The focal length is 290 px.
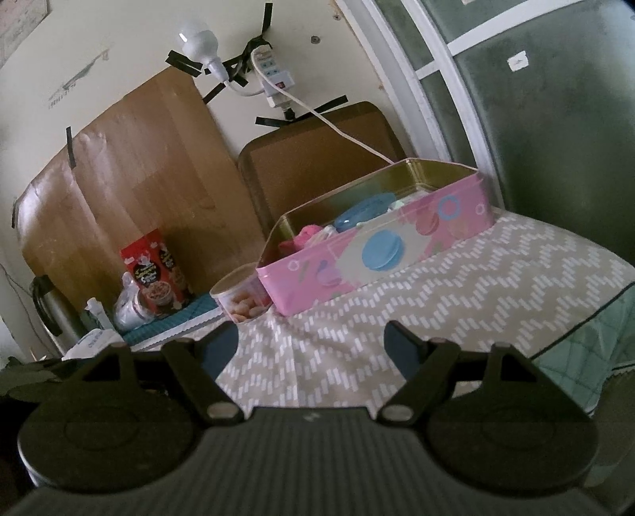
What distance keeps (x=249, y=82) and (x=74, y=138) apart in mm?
501

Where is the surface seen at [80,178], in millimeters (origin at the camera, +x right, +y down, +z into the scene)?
(-603, -203, 581)

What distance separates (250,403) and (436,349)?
20.3 cm

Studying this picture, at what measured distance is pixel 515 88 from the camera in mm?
272

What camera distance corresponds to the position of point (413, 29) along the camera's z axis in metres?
0.433

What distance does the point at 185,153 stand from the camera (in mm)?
603

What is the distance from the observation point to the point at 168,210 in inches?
25.05

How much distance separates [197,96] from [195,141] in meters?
0.110

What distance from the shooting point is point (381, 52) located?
0.547m

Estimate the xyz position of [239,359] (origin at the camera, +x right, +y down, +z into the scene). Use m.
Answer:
(-0.077, 0.113, 0.302)

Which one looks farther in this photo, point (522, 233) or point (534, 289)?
point (522, 233)

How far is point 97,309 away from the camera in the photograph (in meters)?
0.587

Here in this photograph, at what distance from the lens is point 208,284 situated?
695mm

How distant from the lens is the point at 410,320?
23.8 centimetres

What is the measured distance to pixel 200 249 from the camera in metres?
0.672

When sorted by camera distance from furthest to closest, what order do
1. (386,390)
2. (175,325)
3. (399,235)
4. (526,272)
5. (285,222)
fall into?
(285,222) > (175,325) > (399,235) > (526,272) > (386,390)

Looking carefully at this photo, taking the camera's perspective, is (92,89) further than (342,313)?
Yes

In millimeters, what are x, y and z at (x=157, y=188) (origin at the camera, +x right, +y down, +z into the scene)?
(-362, -160, 618)

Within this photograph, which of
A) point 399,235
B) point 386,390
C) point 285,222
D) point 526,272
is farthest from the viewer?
point 285,222

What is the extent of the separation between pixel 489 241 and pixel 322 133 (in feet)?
1.448

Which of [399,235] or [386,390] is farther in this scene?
[399,235]

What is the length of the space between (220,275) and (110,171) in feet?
1.292

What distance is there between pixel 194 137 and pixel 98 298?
0.525m
